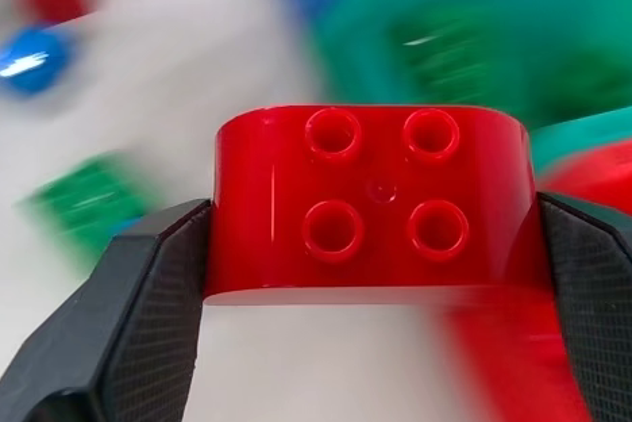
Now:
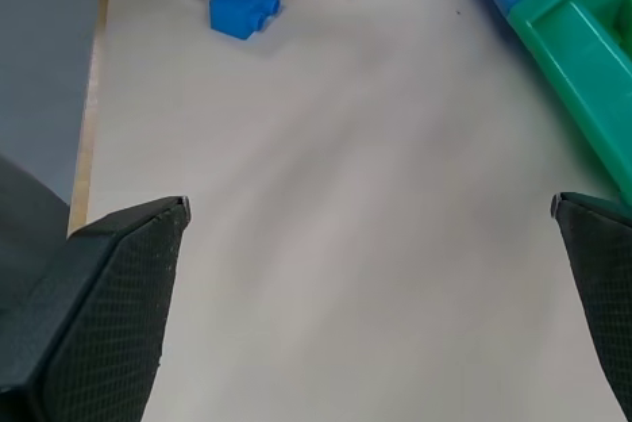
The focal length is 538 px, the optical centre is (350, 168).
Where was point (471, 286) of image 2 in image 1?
[251, 349]
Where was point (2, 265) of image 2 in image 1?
out of view
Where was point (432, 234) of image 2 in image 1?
hidden
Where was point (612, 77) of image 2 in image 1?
hidden
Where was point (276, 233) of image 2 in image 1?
hidden
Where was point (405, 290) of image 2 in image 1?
hidden
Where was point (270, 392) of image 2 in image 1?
out of view
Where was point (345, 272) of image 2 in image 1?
hidden
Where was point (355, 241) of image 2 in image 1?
hidden
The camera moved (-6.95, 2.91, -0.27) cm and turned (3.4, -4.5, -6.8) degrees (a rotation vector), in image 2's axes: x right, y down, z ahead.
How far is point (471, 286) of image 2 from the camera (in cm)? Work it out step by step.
Match in image 1: (251, 349)
Lens distortion: small
Without the rotation = (251, 349) rotated by (-3.4, 4.5, 6.8) degrees = (270, 372)
Parallax in x = 270 - 471 = -201 px
Pixels from centre = 270 - 350 = -80 px
Depth = (focal length * move right - pixels from centre * move ahead) / parallax = (538 * (-6.95) - (-80) * (-0.27)) / (-201) = (-3739.1 - 21.6) / (-201) = -3760.7 / (-201) = 18.7 cm
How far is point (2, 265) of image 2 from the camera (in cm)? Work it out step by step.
Match in image 1: out of view, so can't triangulate
Depth by eye ~ 37.0 cm
